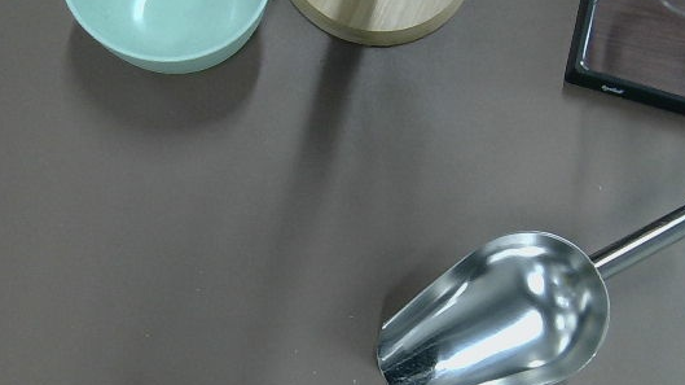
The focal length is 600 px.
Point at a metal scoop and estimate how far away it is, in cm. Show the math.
Position in the image: (516, 318)
Edge pixels: (535, 232), (581, 367)
Size in the image = √((581 - 535)² + (367 - 232)²) = 143 px
Real size ≈ 9.0 cm
Depth = focal length · real size / size in the image = 600 · 9.0 / 143 = 37.8 cm
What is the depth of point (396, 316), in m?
0.387
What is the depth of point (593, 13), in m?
0.446
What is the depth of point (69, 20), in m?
0.426
